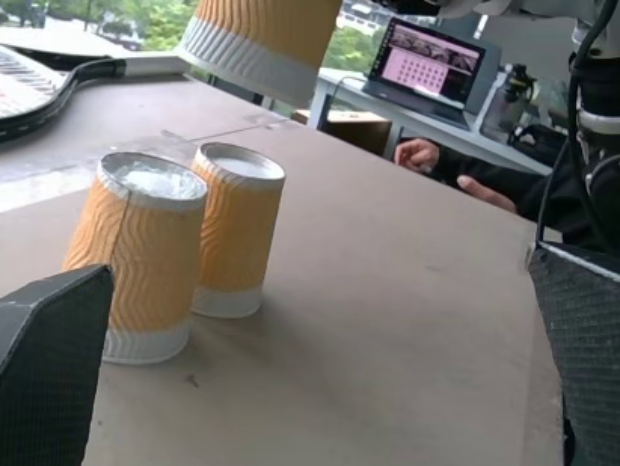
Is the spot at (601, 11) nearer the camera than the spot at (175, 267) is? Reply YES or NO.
NO
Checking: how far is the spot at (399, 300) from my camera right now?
~0.438 m
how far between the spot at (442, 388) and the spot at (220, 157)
~0.189 m
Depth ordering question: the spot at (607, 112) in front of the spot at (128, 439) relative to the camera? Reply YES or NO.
NO
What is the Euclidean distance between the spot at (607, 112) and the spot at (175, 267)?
~0.298 m
